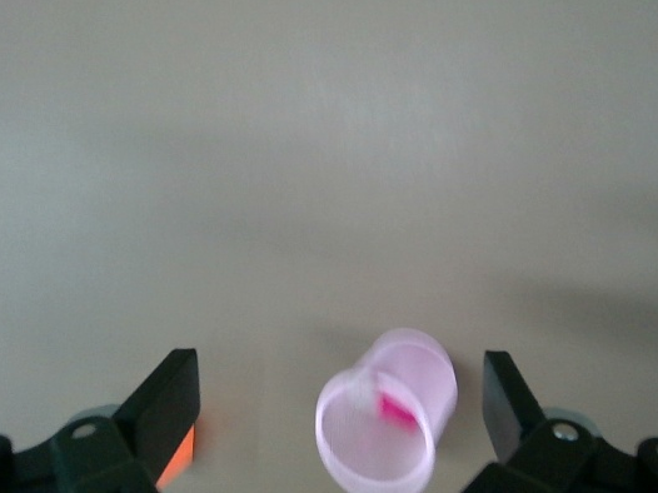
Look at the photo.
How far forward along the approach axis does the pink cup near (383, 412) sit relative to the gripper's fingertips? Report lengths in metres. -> 0.235
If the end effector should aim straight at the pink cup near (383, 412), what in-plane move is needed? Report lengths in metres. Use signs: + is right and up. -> +0.020, -0.141
